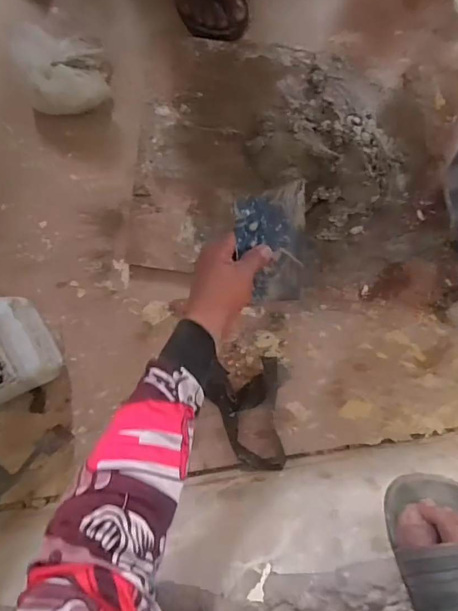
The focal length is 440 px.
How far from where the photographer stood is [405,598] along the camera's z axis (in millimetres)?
431

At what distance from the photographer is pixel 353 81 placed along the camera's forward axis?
0.661 metres

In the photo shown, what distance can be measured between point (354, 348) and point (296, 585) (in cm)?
35.3

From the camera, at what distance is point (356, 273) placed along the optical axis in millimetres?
680

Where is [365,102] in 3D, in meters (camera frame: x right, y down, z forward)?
(0.205, -0.304, 0.657)

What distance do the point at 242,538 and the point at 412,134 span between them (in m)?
0.608

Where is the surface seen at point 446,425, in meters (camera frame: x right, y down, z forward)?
(0.336, 0.186, 0.672)

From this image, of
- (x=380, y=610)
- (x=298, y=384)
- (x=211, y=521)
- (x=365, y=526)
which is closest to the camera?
(x=380, y=610)

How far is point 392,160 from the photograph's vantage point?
0.650 m

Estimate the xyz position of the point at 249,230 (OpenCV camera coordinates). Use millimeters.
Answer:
(23, -85, 497)

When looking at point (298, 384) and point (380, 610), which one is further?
point (298, 384)

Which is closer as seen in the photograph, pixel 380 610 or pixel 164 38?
pixel 380 610

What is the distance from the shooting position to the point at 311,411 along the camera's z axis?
2.283 feet

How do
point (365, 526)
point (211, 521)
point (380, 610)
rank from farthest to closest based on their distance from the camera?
point (211, 521) → point (365, 526) → point (380, 610)

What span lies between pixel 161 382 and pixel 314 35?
0.593m

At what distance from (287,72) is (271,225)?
31.2cm

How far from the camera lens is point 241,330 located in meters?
0.714

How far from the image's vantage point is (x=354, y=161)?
0.581 m

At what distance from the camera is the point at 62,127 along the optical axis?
753 millimetres

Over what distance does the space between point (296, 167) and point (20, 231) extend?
19.34 inches

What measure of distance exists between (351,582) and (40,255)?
25.78 inches

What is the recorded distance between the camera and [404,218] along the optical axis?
0.648 meters
